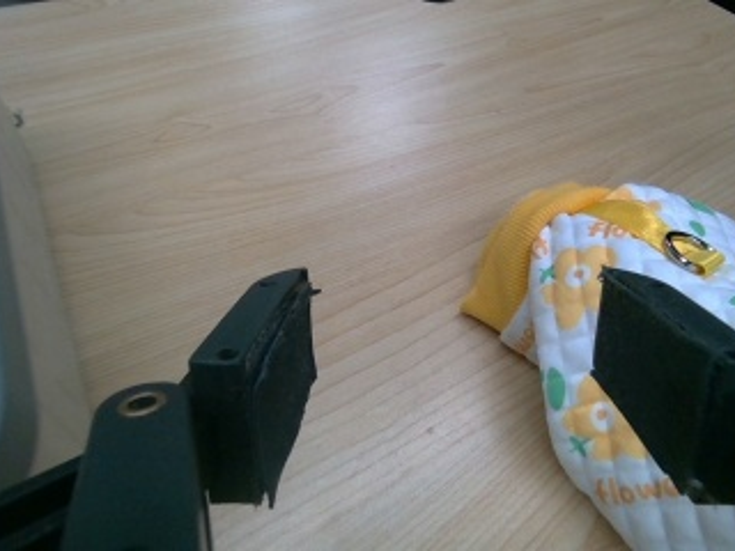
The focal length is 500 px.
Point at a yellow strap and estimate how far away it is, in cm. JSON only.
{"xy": [630, 214], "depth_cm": 19.2}
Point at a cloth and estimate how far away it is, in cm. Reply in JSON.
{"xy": [552, 244], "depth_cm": 19.3}
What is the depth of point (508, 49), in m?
0.382
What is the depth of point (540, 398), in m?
0.210
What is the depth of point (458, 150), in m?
0.302
